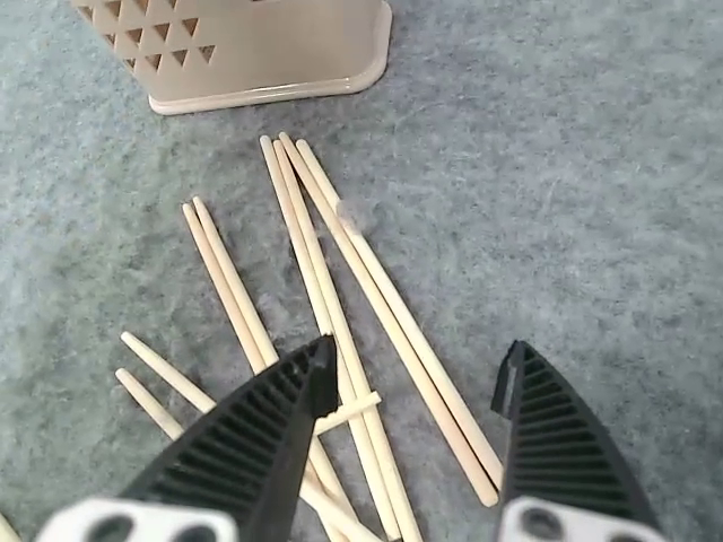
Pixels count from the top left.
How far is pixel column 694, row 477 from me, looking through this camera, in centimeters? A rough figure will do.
Looks like 15 cm.
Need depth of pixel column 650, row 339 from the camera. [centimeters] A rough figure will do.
Roughly 18 cm.
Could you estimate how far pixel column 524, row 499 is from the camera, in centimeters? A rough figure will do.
Its depth is about 8 cm.
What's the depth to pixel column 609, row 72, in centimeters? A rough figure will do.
23 cm or so.
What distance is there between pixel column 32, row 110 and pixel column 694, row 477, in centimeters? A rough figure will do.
About 40 cm.
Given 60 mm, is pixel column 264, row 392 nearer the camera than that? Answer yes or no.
No.
